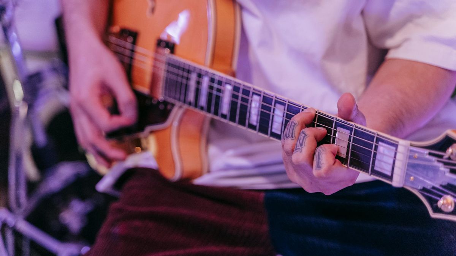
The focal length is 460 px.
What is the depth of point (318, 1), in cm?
61.6
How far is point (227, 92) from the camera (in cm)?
60.9
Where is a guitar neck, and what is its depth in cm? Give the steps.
Pixel: (273, 115)
Edges: (164, 73), (394, 160)
Apparent size = sqrt((394 - 164)**2 + (160 - 73)**2) = 246 px
True size ~ 30.0 cm
Depth = focal length * true size / apparent size = 460 * 30.0 / 246 = 56.1 cm
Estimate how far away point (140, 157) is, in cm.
78.9
